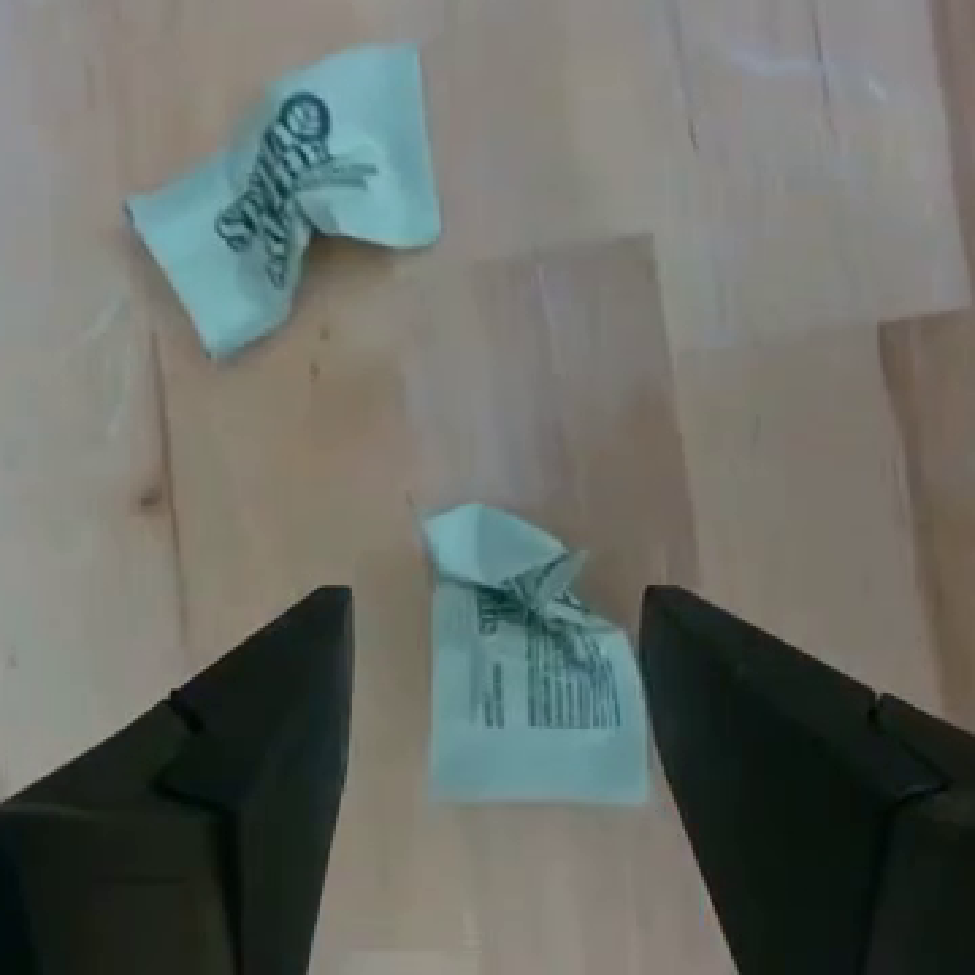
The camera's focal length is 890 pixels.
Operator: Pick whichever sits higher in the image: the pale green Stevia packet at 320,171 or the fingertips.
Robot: The pale green Stevia packet at 320,171.
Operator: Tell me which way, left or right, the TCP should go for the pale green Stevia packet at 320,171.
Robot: Left.
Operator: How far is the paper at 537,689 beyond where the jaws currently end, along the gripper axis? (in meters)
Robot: 0.026 meters.
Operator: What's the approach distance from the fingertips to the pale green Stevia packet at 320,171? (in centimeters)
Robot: 5.7 centimeters.
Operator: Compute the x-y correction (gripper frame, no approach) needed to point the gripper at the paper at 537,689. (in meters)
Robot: 0.006 meters right, 0.025 meters down.
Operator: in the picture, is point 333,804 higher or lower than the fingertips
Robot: Lower.
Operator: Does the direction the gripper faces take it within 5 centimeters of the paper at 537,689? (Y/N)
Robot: Y.
